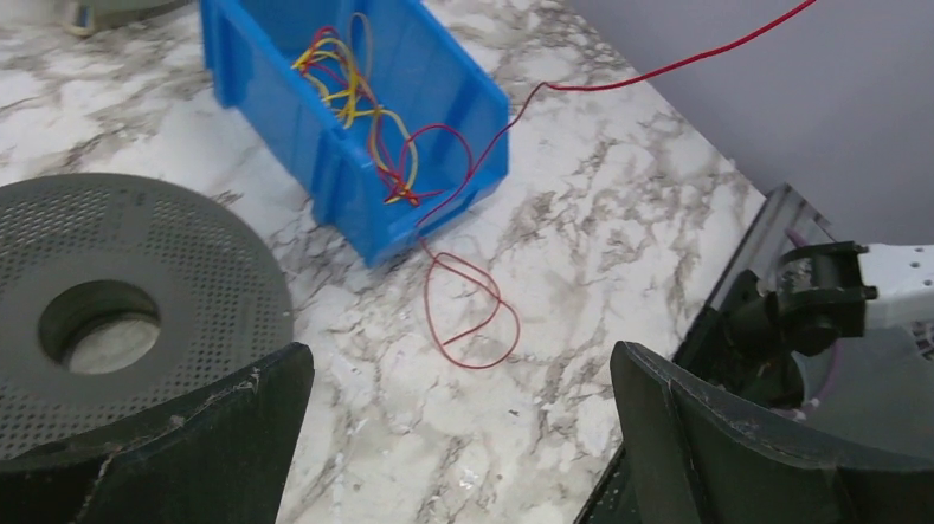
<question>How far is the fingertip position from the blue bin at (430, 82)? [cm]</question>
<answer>36.6 cm</answer>
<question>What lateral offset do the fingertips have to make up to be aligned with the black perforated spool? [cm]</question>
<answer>left 21.0 cm</answer>
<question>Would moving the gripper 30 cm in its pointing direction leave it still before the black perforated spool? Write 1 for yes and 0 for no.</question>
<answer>0</answer>
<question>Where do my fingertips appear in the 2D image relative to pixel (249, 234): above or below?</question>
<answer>below</answer>
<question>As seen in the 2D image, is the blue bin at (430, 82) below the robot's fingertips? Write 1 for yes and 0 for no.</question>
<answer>0</answer>
